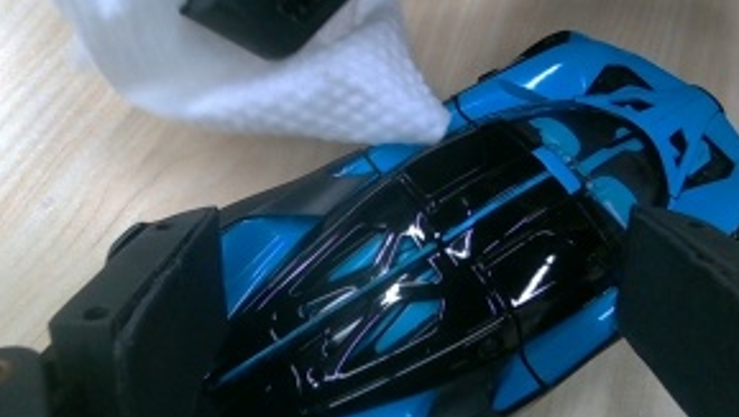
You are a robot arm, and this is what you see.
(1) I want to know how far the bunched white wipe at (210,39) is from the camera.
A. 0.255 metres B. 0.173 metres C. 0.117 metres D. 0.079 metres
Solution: C
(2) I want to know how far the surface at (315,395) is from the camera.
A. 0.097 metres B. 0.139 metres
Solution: A
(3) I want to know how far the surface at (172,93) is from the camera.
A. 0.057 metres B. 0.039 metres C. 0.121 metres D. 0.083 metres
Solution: C
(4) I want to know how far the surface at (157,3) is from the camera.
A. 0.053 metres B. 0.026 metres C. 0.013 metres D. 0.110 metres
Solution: D
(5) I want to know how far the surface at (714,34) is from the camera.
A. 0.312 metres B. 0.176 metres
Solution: B
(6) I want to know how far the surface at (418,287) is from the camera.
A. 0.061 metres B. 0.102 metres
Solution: B
